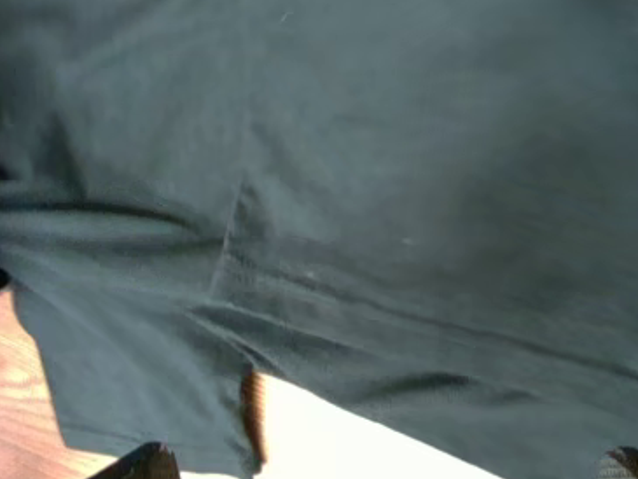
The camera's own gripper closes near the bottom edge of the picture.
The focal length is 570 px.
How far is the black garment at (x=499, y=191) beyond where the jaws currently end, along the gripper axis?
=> 12.8 centimeters from the fingertips.
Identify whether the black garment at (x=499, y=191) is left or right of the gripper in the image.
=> From what I can see, right.
